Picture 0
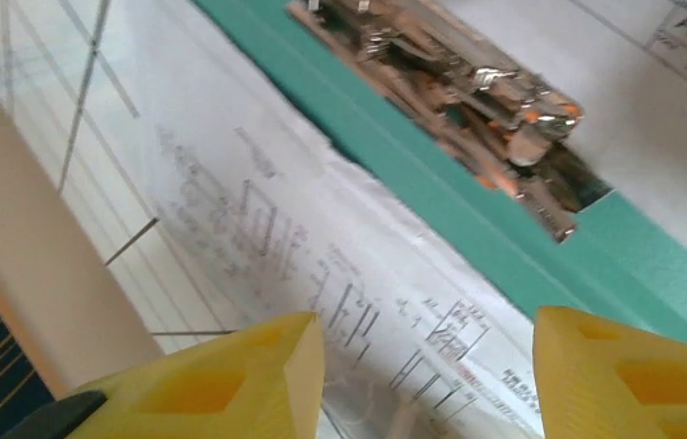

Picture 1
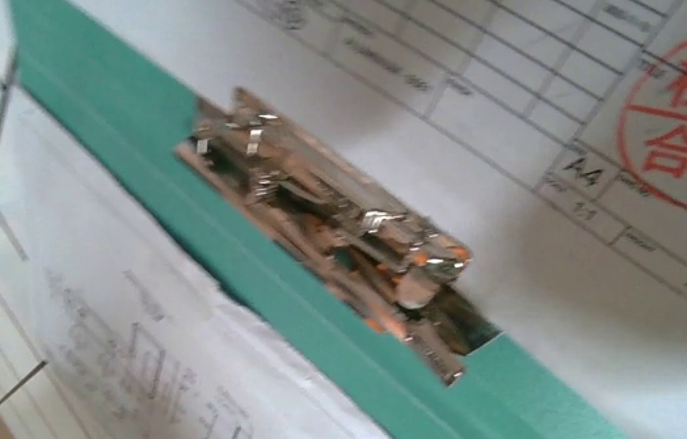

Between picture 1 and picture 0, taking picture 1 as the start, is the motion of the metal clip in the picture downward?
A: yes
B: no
B

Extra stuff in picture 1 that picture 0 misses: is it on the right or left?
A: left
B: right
B

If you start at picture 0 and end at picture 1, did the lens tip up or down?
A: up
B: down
A

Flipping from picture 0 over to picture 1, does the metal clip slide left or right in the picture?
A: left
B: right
A

